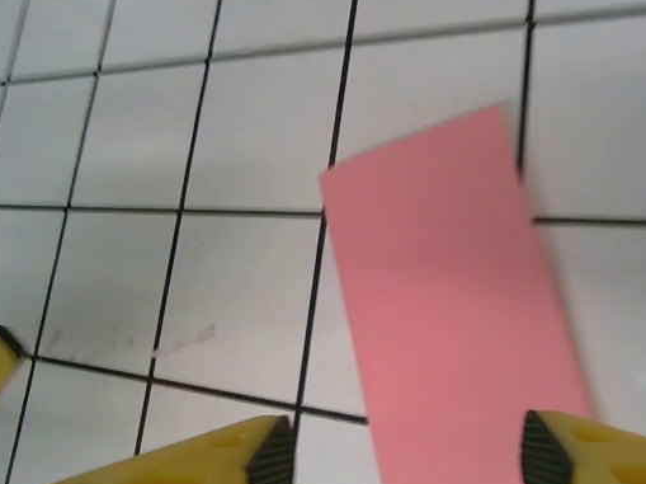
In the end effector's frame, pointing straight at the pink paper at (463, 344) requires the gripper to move down.
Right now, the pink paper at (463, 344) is 5.5 in from the gripper tips.
